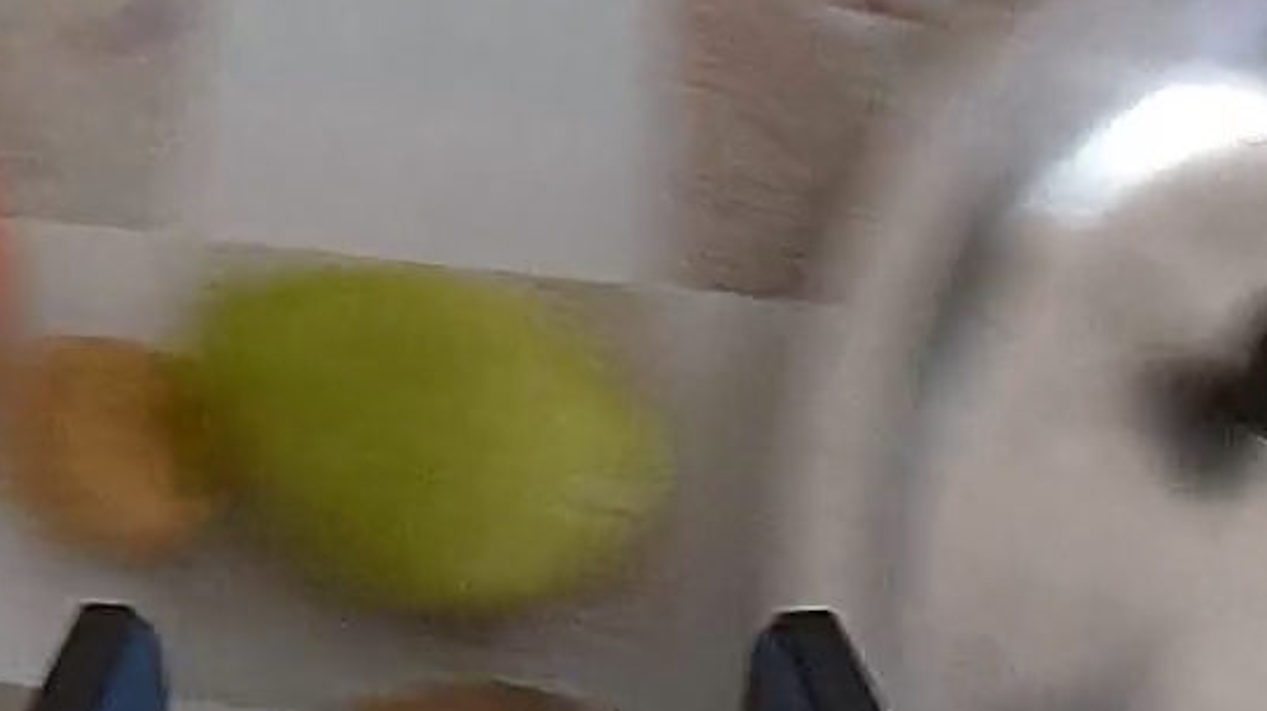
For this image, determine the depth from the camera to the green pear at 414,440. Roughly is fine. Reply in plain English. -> 15 centimetres.
